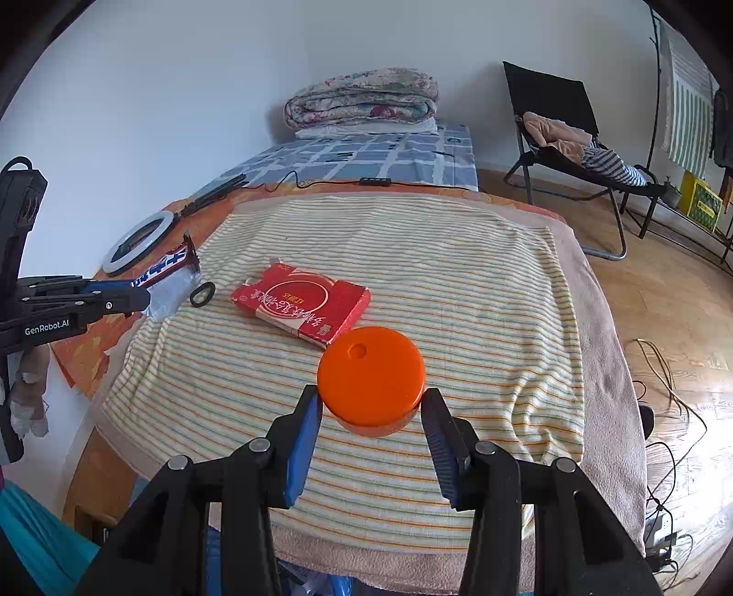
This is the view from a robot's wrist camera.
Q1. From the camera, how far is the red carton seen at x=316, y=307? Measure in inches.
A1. Roughly 11.0 in from the viewpoint.

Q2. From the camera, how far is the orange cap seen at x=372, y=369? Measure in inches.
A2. Roughly 4.5 in from the viewpoint.

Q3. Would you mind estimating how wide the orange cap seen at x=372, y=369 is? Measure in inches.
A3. Maybe 1.7 in.

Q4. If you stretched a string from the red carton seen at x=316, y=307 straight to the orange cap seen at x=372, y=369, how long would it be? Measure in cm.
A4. Looks like 17.8 cm.

